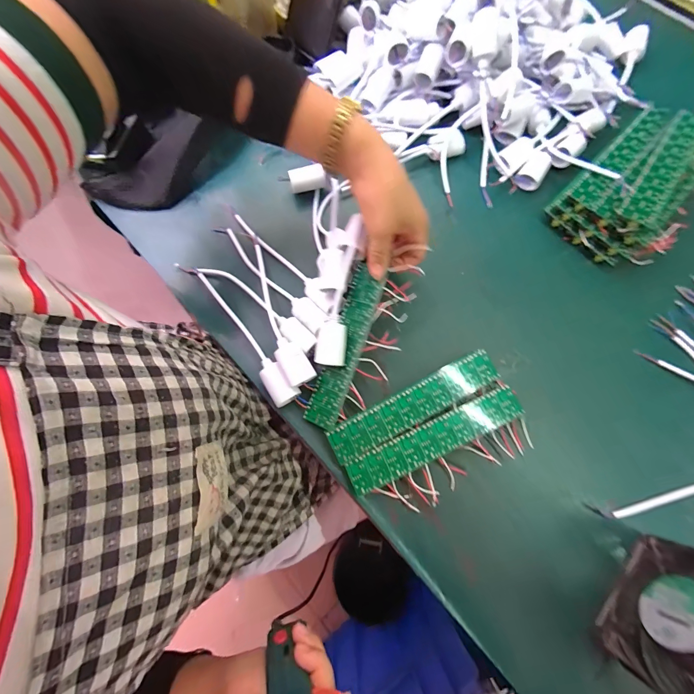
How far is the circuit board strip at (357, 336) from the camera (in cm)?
35.8
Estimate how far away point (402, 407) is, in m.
0.355
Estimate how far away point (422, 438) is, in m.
0.348
